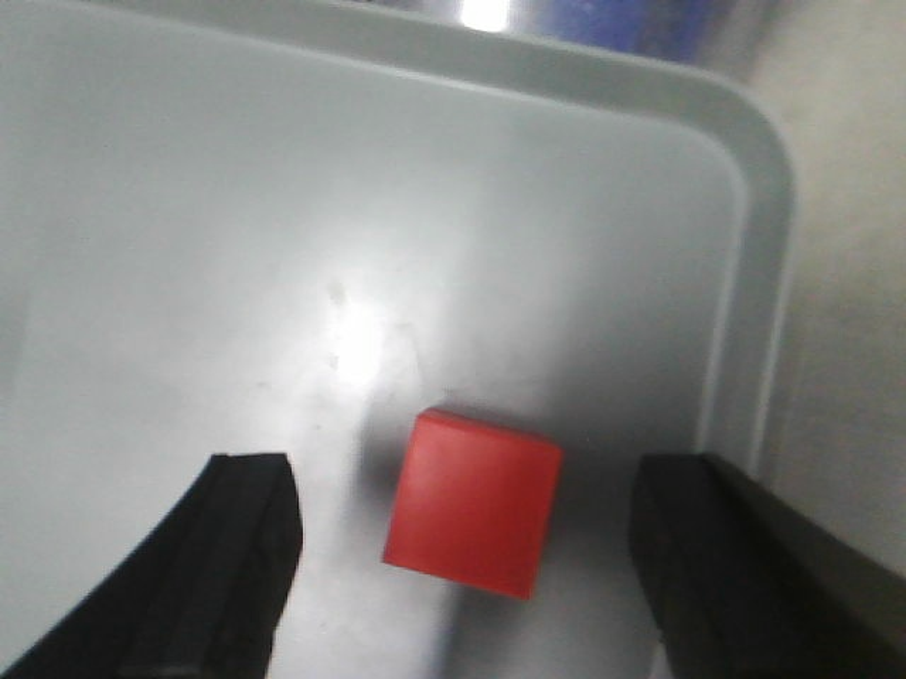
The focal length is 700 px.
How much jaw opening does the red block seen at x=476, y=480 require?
It's about 1.4in across.
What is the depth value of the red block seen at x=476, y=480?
About 6.5in from the camera.
